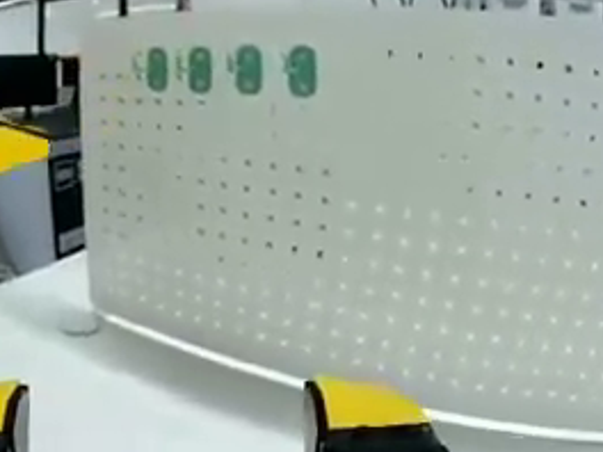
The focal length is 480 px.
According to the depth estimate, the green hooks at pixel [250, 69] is 42 centimetres from the camera.
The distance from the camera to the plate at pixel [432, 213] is 41 centimetres.
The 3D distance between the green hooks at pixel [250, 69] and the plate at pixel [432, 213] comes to 21 centimetres.
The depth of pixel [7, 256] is 224 centimetres.
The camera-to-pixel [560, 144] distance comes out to 35 centimetres.
